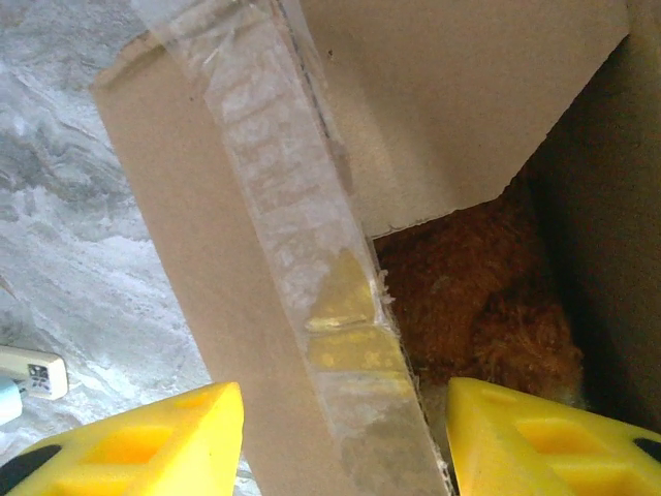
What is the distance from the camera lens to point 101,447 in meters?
0.065

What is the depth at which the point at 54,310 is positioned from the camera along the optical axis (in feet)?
1.159

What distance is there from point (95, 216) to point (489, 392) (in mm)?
332

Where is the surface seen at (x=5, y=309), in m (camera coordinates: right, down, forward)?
(-0.302, 0.056, 0.367)

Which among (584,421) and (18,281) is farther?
(18,281)

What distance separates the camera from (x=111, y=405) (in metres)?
0.363

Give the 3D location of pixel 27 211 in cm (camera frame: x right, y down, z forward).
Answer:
(-25.8, -3.1, 33.6)

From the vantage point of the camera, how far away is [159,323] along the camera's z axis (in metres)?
0.329

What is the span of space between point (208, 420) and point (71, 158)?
1.048 feet

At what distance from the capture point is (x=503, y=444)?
6.2 cm

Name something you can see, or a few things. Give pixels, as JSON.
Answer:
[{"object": "fuzzy brown plush", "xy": [485, 311]}]

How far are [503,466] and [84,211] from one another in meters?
0.352

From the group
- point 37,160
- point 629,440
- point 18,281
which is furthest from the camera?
point 18,281

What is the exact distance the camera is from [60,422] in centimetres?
38.3

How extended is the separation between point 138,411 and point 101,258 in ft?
0.975

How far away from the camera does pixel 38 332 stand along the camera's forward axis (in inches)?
14.31

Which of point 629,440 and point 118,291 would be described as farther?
point 118,291

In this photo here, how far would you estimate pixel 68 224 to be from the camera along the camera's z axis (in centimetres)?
32.9
